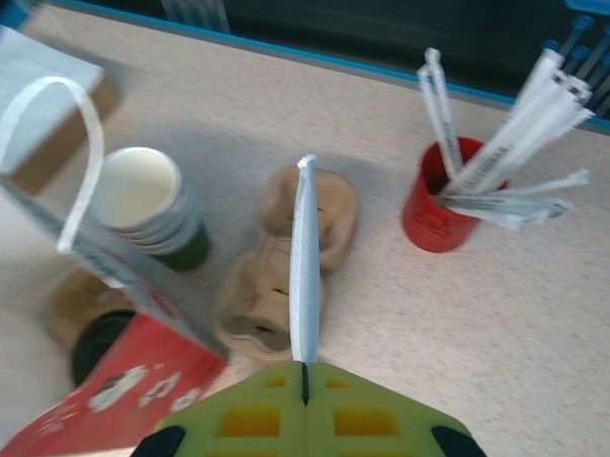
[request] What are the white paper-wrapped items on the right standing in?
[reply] A red cup
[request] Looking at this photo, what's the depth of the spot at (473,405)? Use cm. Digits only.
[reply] 43.1
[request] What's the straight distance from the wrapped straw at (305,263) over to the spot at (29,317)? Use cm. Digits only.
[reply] 46.6
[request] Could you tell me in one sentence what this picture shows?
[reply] A green gripper holds a slim white paper-wrapped item above a speckled countertop with a cardboard drink carrier, a stack of paper cups, a bag with a white handle, and a red cup of white wrapped sticks.
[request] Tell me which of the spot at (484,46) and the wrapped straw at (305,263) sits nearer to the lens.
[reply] wrapped straw at (305,263)
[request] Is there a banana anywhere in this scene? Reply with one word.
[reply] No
